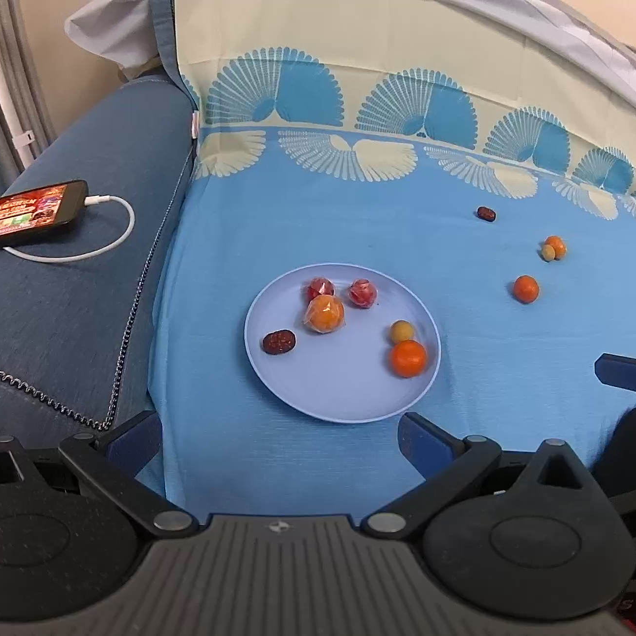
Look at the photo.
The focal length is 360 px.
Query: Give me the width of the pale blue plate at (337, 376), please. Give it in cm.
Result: 20.1cm
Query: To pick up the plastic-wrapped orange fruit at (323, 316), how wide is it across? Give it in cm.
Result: 4.0cm
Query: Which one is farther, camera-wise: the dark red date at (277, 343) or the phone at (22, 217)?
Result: the dark red date
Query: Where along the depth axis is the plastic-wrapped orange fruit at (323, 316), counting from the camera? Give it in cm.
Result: 36.6cm
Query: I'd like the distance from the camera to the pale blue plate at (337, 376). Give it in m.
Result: 0.352m
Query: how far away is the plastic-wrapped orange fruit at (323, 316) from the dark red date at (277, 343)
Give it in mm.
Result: 54mm
